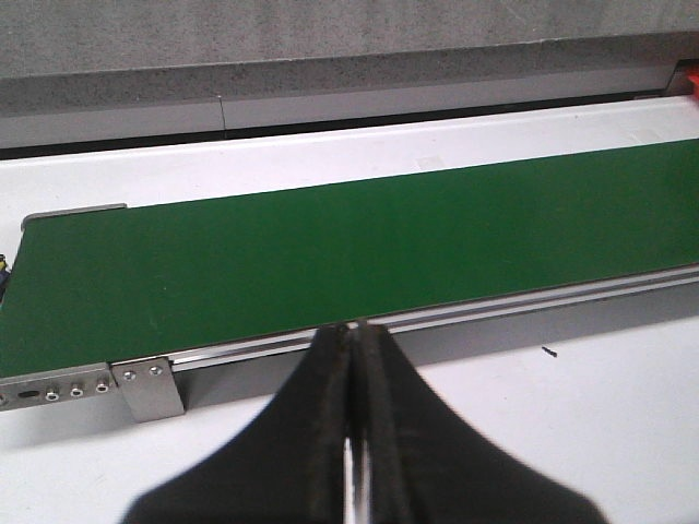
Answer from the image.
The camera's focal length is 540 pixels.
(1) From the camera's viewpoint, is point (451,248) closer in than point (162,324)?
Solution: no
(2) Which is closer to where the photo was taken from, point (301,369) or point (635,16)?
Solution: point (301,369)
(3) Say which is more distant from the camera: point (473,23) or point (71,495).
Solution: point (473,23)
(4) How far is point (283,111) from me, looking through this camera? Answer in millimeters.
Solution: about 638 millimeters
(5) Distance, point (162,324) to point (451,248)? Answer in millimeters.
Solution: about 217 millimeters
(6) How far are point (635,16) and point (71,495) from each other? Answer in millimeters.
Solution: about 795 millimeters
